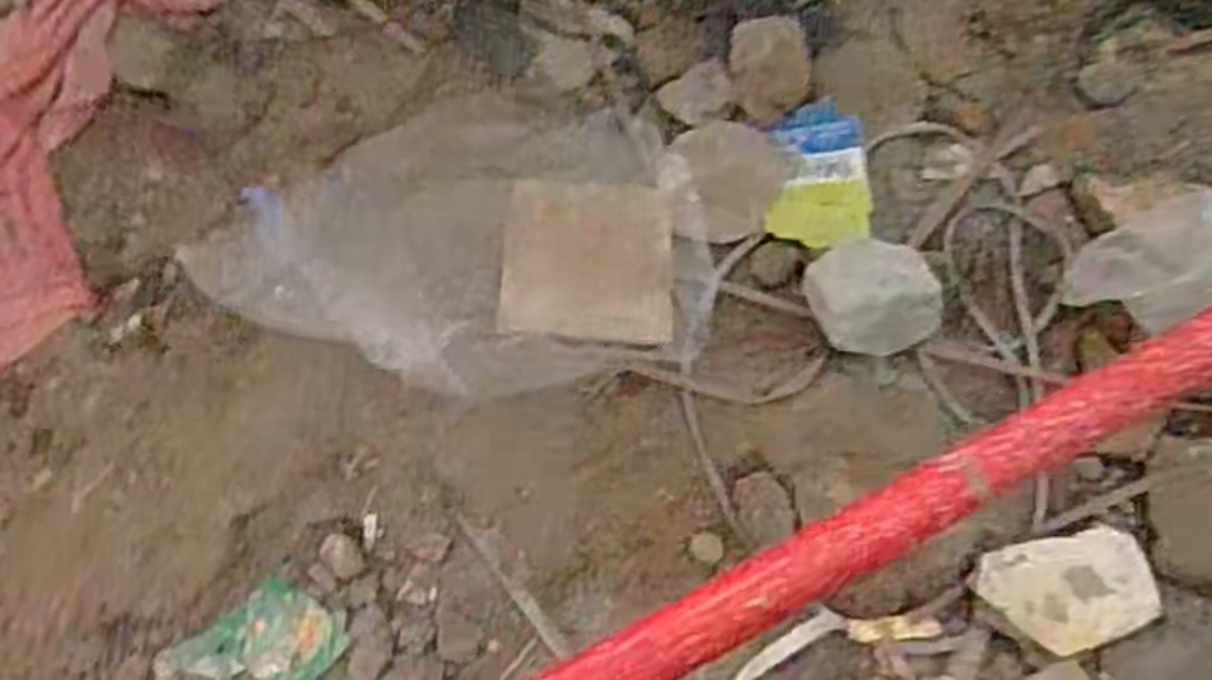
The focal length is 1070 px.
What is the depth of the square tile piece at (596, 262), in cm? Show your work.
Edges: (500, 265), (673, 264)
Actual size ≈ 11.6 cm
Size in the image = √((673 − 500)² + (265 − 264)²) = 173 px
Depth = focal length × actual size ÷ size in the image = 1070 × 11.6 ÷ 173 = 71.7 cm
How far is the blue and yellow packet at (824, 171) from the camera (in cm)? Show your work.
Edges: (819, 100), (819, 249)
Actual size ≈ 10.7 cm
Size in the image = 249 − 100 = 149 px
Depth = focal length × actual size ÷ size in the image = 1070 × 10.7 ÷ 149 = 76.8 cm
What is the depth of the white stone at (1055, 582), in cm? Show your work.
Edges: (975, 594), (1140, 544)
Actual size ≈ 10.4 cm
Size in the image = √((1140 − 975)² + (594 − 544)²) = 172 px
Depth = focal length × actual size ÷ size in the image = 1070 × 10.4 ÷ 172 = 64.7 cm
